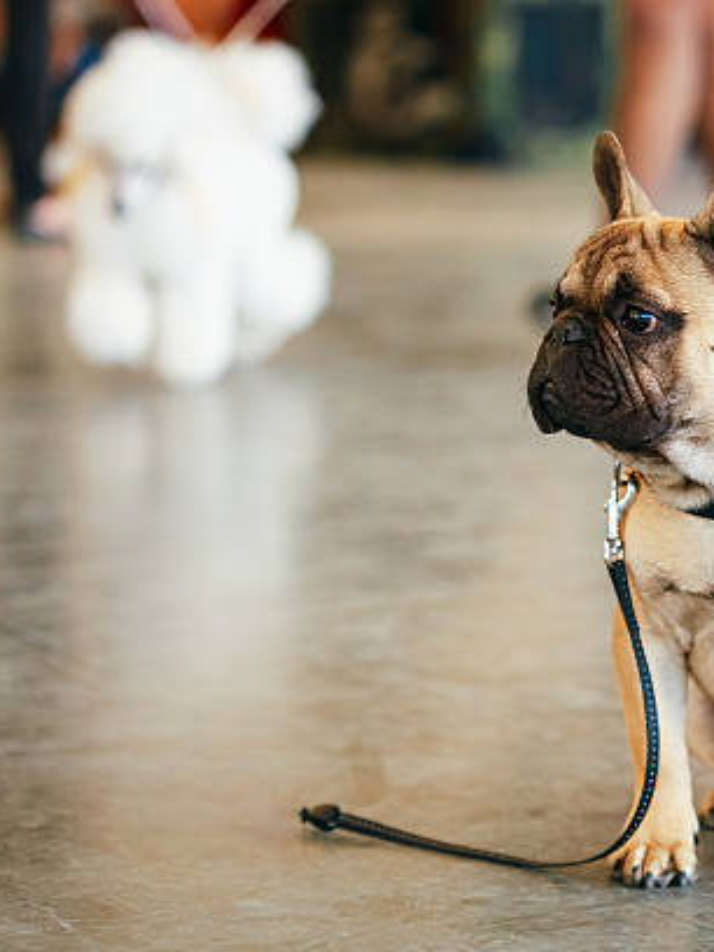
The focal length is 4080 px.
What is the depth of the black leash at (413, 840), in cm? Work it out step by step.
Edge pixels: (635, 476), (311, 828)
Real size ≈ 27.6 cm
Apparent size = √((635 - 311)² + (828 - 476)²) = 478 px
Distance = focal length × real size / apparent size = 4080 × 27.6 / 478 = 235.6 cm
